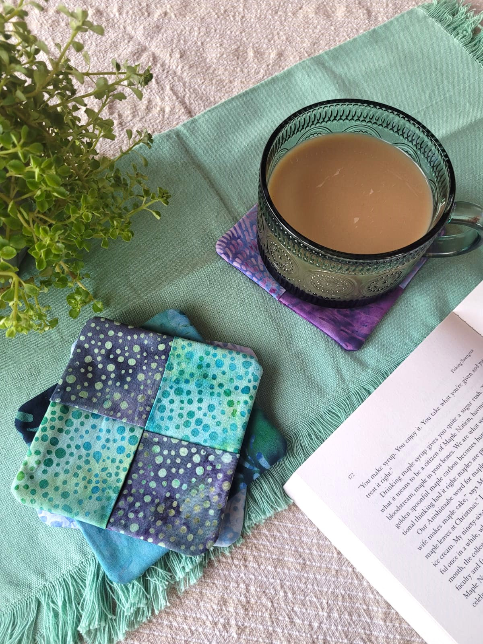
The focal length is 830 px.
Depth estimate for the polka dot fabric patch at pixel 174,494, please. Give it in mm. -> Roughly 435 millimetres
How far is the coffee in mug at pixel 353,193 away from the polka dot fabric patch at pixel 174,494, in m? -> Roughly 0.190 metres
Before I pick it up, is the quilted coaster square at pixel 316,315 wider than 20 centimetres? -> No
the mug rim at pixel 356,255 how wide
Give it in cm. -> Roughly 10.1 centimetres
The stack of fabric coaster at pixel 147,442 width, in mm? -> Roughly 131 millimetres
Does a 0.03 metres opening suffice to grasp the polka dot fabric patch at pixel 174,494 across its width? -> No
